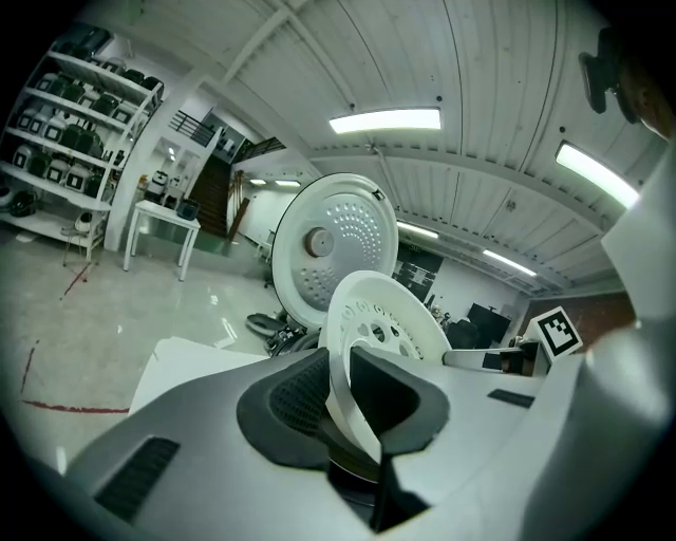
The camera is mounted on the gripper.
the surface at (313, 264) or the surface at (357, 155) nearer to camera The surface at (313, 264) sits closer.
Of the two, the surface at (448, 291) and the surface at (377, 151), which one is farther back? I think the surface at (448, 291).
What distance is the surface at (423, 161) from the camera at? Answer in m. Maybe 1.65 metres.
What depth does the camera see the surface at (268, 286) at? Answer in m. Depth: 2.86 metres.
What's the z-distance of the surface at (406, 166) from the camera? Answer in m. 2.14 metres, roughly.
